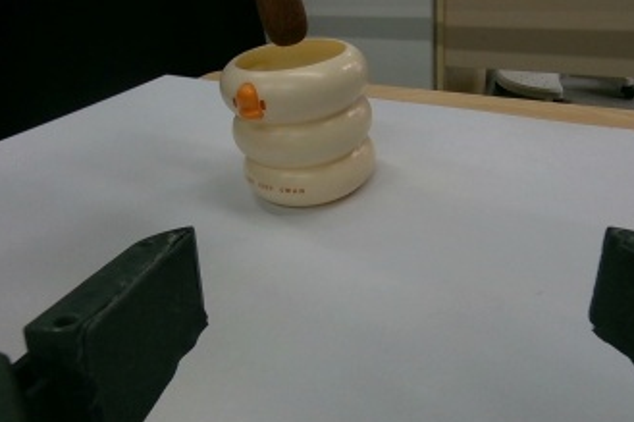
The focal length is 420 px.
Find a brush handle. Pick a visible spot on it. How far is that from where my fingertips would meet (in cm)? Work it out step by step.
Where the fingertips would meet: at (390, 239), depth ~ 11.2 cm
Brush handle: at (280, 6), depth ~ 25.2 cm
Ahead = object depth - fingertip depth = 25.2 - 11.2 = 14.0 cm
Right of the fingertips ~ -5.5 cm
Down from the fingertips ~ -13.3 cm
Total distance = sqrt(ahead**2 + right**2 + down**2) = sqrt(14.0**2 + (-5.5)**2 + (-13.3)**2) = 20.1 cm
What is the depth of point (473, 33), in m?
1.395
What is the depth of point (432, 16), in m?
1.396
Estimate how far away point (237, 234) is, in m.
0.293
